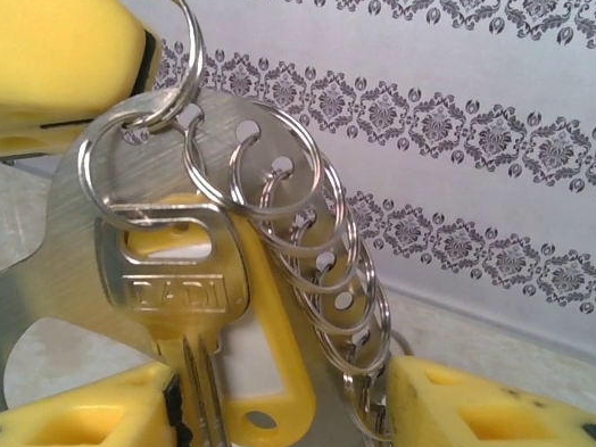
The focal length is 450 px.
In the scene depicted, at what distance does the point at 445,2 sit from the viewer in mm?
427

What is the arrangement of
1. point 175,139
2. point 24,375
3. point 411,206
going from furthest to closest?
point 411,206
point 24,375
point 175,139

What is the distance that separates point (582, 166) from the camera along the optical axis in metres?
0.443

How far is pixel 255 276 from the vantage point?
81 millimetres

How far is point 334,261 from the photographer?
0.285 ft

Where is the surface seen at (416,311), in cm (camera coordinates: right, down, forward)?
(13.8, 10.2, 52.6)

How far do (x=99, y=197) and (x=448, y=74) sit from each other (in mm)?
448

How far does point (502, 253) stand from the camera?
51.0cm

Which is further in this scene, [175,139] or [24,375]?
[24,375]

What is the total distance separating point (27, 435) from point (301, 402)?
0.159 feet

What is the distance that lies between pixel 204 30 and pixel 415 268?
1.281 feet

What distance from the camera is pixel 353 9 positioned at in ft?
1.512

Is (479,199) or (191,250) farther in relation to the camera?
(479,199)

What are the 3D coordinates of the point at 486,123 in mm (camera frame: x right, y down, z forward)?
(194, -103, 460)

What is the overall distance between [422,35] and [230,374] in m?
0.442

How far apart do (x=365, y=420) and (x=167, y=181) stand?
6.6 centimetres

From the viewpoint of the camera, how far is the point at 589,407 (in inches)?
17.06

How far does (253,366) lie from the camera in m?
0.088

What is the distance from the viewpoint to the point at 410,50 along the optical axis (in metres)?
0.457

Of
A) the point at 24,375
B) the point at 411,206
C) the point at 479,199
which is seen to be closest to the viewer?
the point at 24,375

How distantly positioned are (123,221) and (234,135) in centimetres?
2.4

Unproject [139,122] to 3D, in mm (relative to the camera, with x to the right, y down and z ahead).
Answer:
(-25, -16, 71)

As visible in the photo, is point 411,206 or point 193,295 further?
point 411,206
